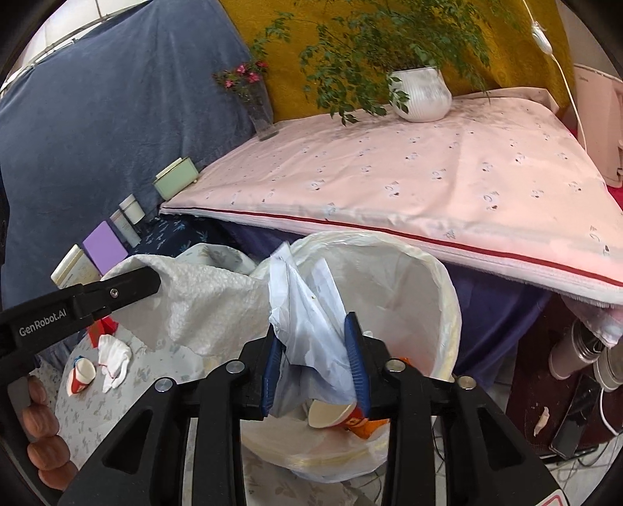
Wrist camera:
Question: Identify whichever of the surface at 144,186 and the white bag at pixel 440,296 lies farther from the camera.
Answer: It's the surface at 144,186.

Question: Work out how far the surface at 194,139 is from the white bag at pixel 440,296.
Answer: Best guess: 46 inches.

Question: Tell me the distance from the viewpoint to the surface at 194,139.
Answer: Approximately 37 inches.

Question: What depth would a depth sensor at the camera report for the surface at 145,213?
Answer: It's roughly 36 inches from the lens.

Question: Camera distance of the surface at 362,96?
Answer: Depth: 18 inches.

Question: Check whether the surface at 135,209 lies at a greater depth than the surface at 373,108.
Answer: Yep.

